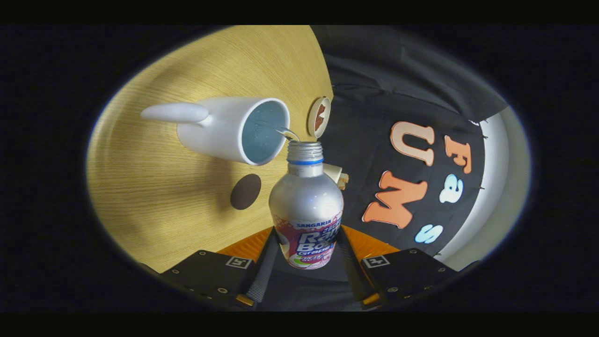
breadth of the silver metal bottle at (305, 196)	59 millimeters
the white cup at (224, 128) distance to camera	111 millimeters
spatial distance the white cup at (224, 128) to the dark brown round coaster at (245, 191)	239 millimeters
